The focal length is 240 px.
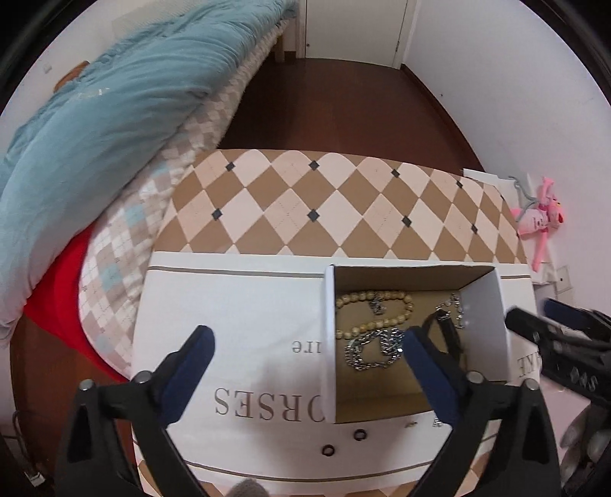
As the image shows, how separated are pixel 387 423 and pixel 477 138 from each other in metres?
1.334

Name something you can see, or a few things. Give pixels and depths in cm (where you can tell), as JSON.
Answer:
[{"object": "thick silver chain", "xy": [372, 350]}, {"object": "beige bead bracelet", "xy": [366, 296]}, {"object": "black band", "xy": [449, 337]}, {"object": "diamond-patterned table", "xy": [325, 207], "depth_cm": 28.6}, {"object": "white box", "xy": [237, 306], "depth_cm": 23.5}, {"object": "thin silver chain", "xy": [455, 301]}]

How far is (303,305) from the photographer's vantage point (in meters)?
0.238

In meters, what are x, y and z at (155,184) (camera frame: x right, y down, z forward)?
(-0.225, -0.113, 0.283)

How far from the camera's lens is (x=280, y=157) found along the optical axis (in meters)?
0.318

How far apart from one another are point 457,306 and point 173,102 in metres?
0.486

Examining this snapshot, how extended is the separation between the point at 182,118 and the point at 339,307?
0.389 m

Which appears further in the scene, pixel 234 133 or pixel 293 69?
pixel 293 69

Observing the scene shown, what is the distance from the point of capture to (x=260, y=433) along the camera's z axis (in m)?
0.183

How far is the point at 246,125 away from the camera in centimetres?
102.8

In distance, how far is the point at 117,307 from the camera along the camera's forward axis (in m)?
0.214

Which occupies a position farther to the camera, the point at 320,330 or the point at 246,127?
the point at 246,127

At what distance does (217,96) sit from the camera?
40.4cm

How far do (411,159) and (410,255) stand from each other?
0.939 metres

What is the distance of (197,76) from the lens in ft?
0.895

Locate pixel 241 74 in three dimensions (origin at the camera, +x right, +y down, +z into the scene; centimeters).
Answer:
(-18.6, -52.4, 49.1)

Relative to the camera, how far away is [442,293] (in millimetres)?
243

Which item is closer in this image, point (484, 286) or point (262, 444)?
point (262, 444)
